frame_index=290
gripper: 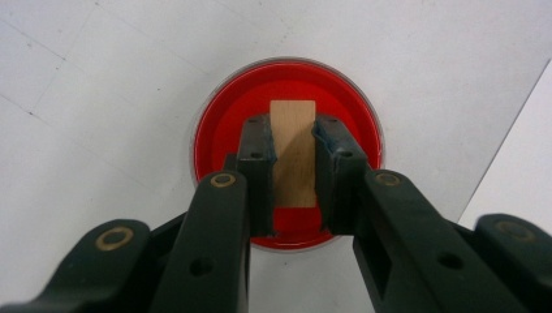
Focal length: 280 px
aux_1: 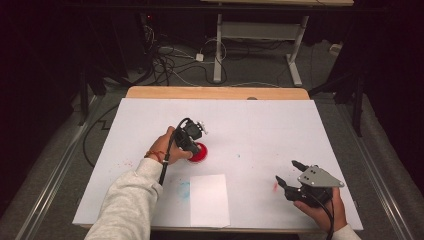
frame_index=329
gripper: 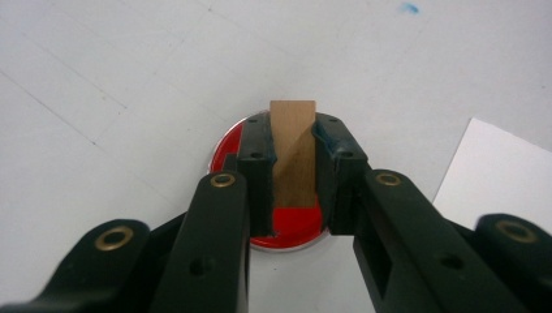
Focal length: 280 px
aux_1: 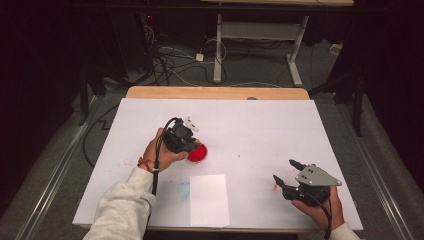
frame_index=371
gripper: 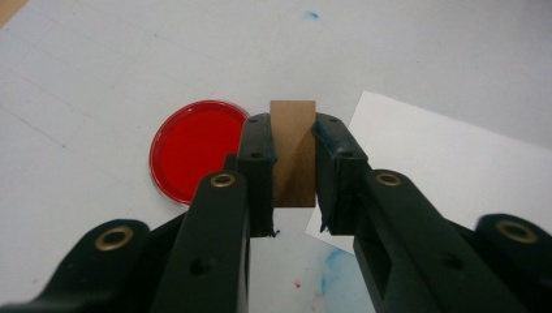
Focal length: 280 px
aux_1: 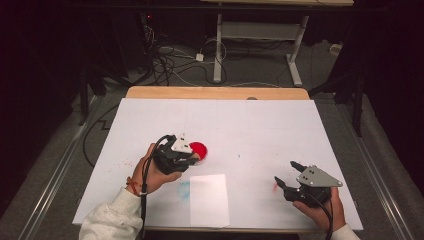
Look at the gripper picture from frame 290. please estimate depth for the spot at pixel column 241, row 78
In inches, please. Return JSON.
{"estimate_in": 4.5}
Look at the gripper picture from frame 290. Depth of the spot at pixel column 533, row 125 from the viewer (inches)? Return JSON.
{"estimate_in": 4.9}
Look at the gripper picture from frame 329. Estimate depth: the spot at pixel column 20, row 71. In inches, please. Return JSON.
{"estimate_in": 7.9}
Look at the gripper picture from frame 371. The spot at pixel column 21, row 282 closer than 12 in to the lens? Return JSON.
{"estimate": true}
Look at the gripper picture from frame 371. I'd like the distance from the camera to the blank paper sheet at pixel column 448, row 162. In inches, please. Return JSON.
{"estimate_in": 7.3}
